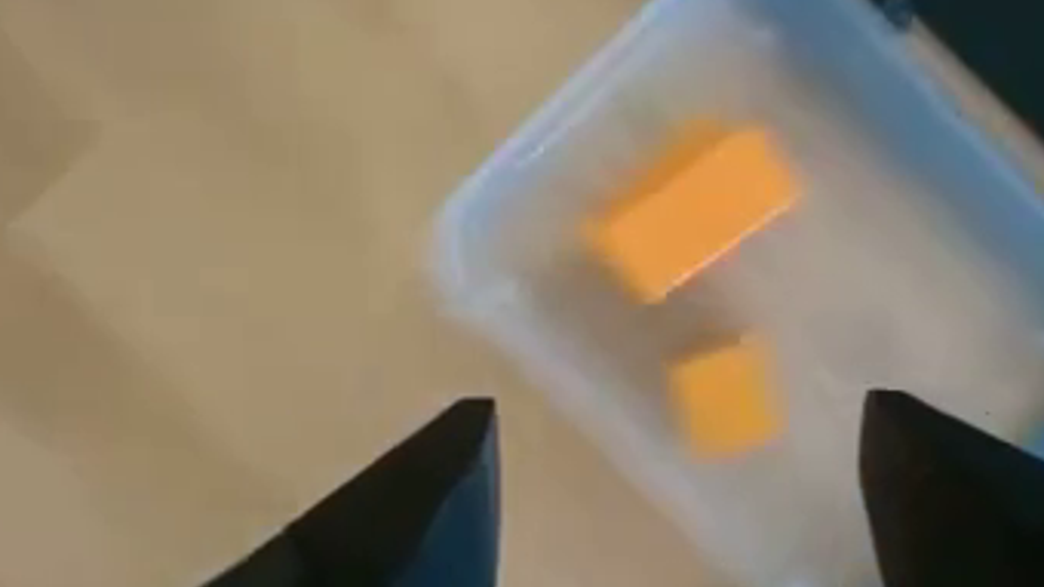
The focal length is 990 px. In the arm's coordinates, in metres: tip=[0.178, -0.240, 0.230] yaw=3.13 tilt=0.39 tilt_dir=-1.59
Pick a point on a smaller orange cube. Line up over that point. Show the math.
Smaller orange cube: at (720, 391)
Where the gripper would land: (614, 354)
Error right in the picture ~ 0.032 m
Error up in the picture ~ -0.011 m
Picture right, in the arm's axes = (cos(yaw), sin(yaw)) = (cos(3.13), sin(3.13)) = (-1.000, 0.012)
Picture up, in the arm's axes = (-sin(yaw), cos(yaw)) = (-0.012, -1.000)
Move = error right * picture right + error up * picture up = 0.032 * (-1.000, 0.012) + (-0.011) * (-0.012, -1.000) = (-0.032, 0.011) m
New position = tip + move = (0.178, -0.240) + (-0.032, 0.011) = (0.146, -0.229) m
Length of the move = sqrt((-0.032)**2 + 0.011**2) = 0.034 m
Already lined up (within 0.02 m)? 0.034 >= 0.02, so no
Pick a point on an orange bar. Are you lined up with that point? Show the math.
Orange bar: at (689, 213)
Where the gripper would land: (614, 354)
Error right in the picture ~ 0.022 m
Error up in the picture ~ 0.046 m
Picture right, in the arm's axes = (cos(yaw), sin(yaw)) = (cos(3.13), sin(3.13)) = (-1.000, 0.012)
Picture up, in the arm's axes = (-sin(yaw), cos(yaw)) = (-0.012, -1.000)
Move = error right * picture right + error up * picture up = 0.022 * (-1.000, 0.012) + 0.046 * (-0.012, -1.000) = (-0.023, -0.046) m
New position = tip + move = (0.178, -0.240) + (-0.023, -0.046) = (0.155, -0.286) m
Length of the move = sqrt((-0.023)**2 + (-0.046)**2) = 0.051 m
Lined up (within 0.02 m)? 0.051 >= 0.02, so no
